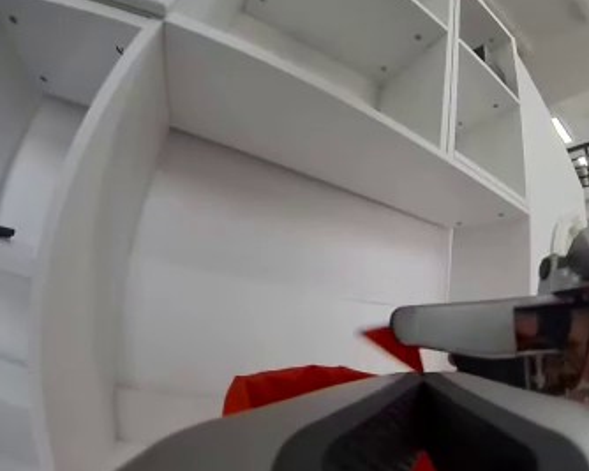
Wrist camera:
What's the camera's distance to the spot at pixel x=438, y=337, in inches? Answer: I'd estimate 5.3 in.
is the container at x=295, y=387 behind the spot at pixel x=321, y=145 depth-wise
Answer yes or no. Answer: no
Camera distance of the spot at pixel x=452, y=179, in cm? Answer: Somewhere near 38.3 cm.
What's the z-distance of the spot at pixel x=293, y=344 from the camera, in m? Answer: The spot at pixel x=293, y=344 sits about 0.477 m away.
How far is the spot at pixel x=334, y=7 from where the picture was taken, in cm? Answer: Approximately 44.7 cm.
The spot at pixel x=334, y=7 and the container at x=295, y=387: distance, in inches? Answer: About 24.8 in, straight-line.
